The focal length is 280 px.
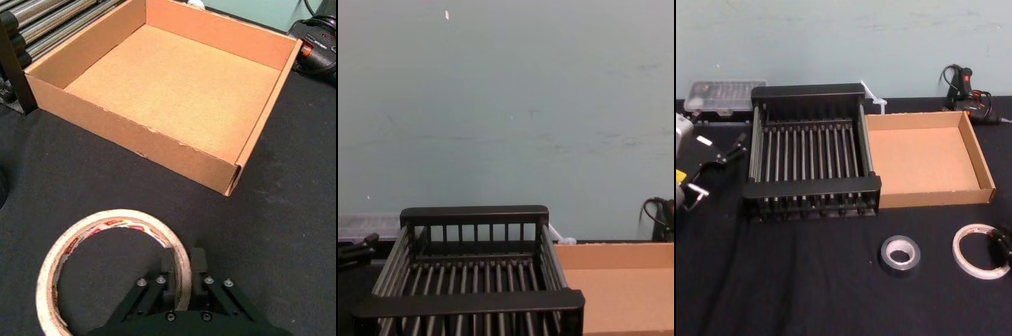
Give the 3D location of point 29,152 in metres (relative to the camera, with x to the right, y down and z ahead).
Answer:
(-0.116, -0.013, 0.233)

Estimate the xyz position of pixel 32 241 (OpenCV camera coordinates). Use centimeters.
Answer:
(-9.2, 5.0, 18.8)

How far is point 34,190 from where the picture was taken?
21.1cm

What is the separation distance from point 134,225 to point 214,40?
25.4 cm

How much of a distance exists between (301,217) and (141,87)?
0.20m

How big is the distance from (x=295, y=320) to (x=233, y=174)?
0.325 feet

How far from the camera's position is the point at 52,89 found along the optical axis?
0.23 meters

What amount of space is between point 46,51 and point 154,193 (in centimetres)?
16.5

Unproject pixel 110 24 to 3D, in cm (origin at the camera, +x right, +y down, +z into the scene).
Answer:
(-6.4, -15.8, 30.5)

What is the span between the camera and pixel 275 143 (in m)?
0.25

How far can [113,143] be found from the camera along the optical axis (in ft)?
0.80

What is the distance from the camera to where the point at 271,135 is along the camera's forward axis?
259 mm

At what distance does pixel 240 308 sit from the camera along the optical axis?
0.14 meters

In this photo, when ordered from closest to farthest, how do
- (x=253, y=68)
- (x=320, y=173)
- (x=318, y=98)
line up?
(x=320, y=173)
(x=318, y=98)
(x=253, y=68)

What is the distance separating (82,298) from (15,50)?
7.66 inches

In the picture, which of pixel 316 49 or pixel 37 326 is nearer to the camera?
pixel 37 326

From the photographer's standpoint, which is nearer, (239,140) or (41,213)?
(41,213)

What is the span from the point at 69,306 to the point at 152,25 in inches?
13.34

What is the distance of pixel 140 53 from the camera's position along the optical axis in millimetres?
325

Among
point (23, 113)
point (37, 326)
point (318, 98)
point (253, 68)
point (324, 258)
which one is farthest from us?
point (253, 68)

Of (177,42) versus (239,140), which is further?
(177,42)

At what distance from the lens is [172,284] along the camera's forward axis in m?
0.15

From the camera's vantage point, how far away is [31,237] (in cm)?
18.9
